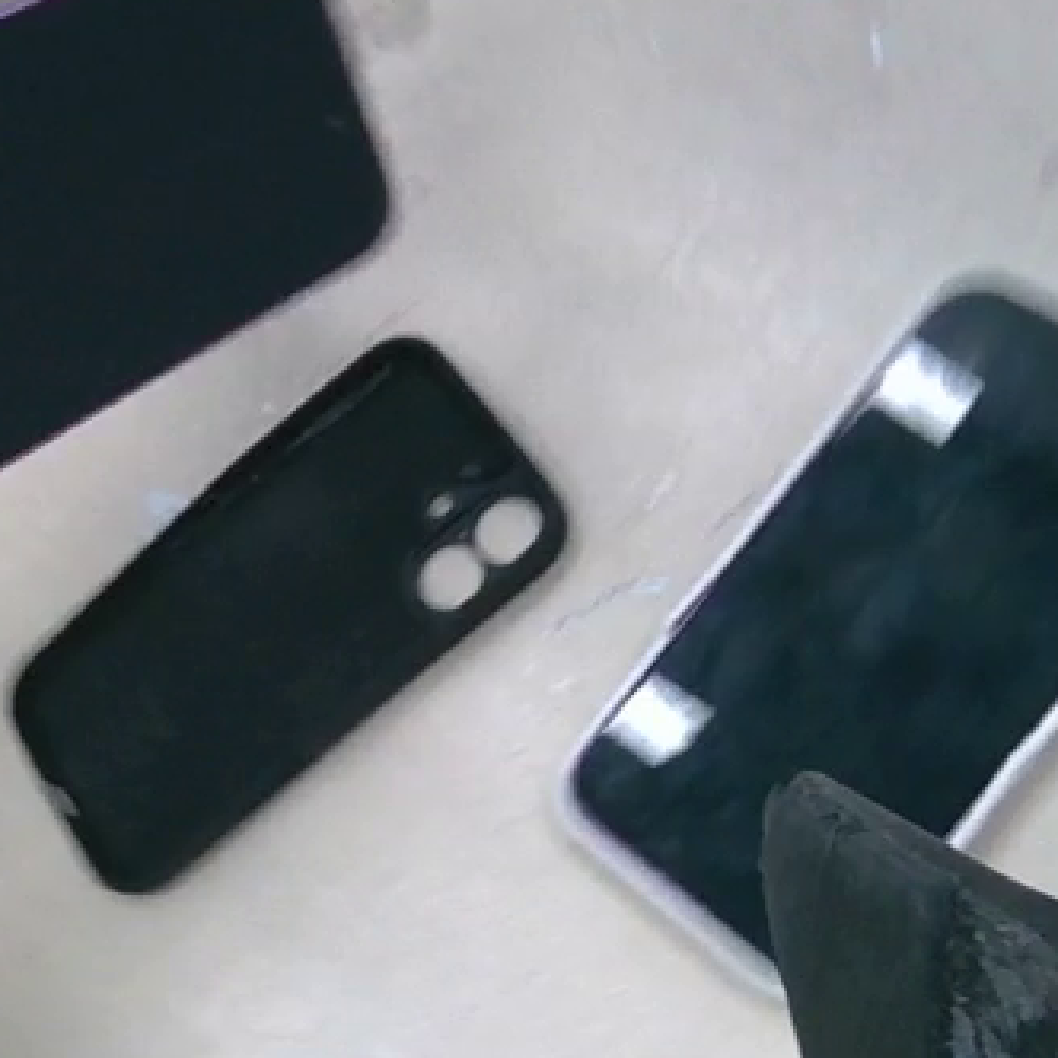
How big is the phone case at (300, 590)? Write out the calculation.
Physical size ≈ 15.6 cm
Edge pixels: (51, 796), (498, 427)
Size in pixels = √((498 - 51)² + (796 - 427)²) = 580 px
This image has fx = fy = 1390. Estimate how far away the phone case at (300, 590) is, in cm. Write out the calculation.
Depth = focal length · physical size / size in pixels = 1390 · 15.6 / 580 = 37.4 cm
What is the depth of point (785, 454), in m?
0.311
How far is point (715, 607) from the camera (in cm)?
30.0
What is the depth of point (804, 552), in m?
0.292
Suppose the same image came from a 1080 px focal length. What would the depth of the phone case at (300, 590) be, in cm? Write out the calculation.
Depth = focal length · physical size / size in pixels = 1080 · 15.6 / 580 = 29.0 cm
